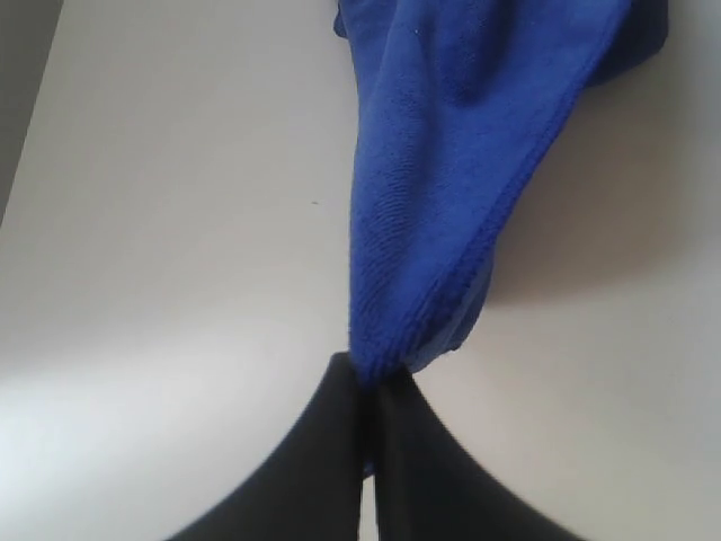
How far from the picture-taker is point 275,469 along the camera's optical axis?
7.5cm

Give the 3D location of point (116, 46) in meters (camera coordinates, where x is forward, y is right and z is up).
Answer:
(0.524, -0.226, 0.186)

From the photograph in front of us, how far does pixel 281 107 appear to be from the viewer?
1.428 ft

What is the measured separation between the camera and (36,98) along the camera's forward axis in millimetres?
577

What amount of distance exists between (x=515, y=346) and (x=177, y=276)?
0.289m

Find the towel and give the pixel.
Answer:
[451, 169]

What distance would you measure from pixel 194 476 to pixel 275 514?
1.479 feet

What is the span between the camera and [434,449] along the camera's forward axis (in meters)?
0.079

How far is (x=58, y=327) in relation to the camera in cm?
54.9

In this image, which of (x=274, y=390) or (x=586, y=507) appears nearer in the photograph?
(x=586, y=507)

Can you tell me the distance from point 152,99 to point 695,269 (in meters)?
0.440

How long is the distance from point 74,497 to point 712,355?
0.543 metres

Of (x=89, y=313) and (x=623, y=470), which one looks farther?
(x=89, y=313)

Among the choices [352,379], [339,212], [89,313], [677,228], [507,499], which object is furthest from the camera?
[89,313]

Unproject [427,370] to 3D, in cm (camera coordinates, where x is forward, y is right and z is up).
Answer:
(37.5, 4.7, -8.4)

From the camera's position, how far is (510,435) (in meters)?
0.348

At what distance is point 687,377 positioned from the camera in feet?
1.002

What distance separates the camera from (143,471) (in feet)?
1.611
